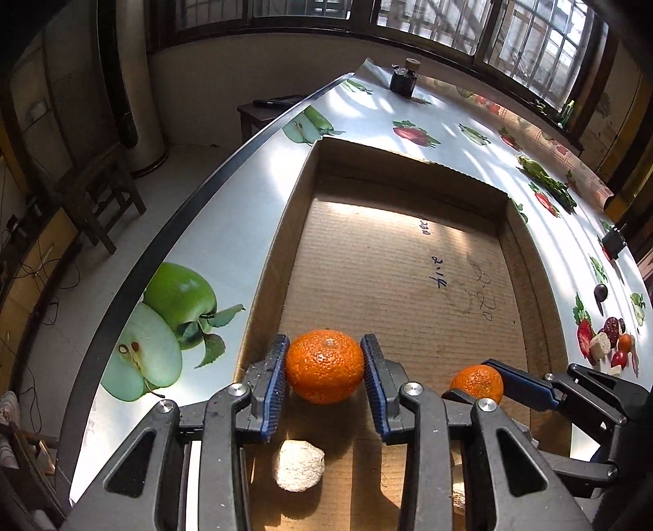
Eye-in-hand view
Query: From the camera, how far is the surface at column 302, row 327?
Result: Close to 143 millimeters.
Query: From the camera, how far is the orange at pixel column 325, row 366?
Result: Close to 97 millimeters.
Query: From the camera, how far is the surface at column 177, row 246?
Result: Close to 135 millimeters.
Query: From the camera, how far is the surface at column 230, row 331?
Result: Close to 137 millimeters.
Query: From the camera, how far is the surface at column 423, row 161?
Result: Close to 197 millimeters.
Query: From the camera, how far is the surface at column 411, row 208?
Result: Close to 210 millimeters.
